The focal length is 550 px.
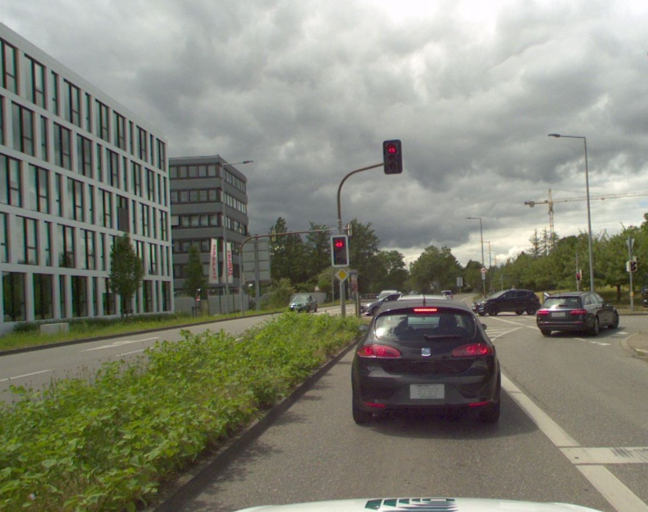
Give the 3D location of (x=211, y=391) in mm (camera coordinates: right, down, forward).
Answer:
(-1280, 1592, 6682)

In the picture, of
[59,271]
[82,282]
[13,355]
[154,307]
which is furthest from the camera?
[154,307]

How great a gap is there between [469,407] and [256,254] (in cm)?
3998

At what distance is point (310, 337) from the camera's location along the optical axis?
40.4 feet

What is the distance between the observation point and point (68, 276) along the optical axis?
4193 cm

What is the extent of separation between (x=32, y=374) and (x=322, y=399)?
7377mm

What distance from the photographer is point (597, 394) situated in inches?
292

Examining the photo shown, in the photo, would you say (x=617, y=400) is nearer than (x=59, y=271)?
Yes

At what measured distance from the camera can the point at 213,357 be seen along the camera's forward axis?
9.17m

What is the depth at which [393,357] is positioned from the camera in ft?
19.5

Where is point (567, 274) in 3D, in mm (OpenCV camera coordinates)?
(25103, 1903, 53124)

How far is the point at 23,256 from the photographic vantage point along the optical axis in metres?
37.7

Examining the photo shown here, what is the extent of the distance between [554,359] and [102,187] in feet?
141

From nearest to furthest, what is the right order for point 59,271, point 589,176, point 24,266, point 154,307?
1. point 589,176
2. point 24,266
3. point 59,271
4. point 154,307

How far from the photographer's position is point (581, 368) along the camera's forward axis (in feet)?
32.4

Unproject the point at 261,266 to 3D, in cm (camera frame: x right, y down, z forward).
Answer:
(-458, 93, 4502)

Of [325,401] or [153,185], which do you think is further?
[153,185]

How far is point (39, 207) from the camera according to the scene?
40.1 m

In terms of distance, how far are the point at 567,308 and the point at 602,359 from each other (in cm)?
571

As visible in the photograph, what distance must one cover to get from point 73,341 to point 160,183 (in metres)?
40.4

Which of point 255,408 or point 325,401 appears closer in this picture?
point 255,408

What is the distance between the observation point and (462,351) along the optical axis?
5.85 metres

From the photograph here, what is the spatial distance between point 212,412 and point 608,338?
14099 mm
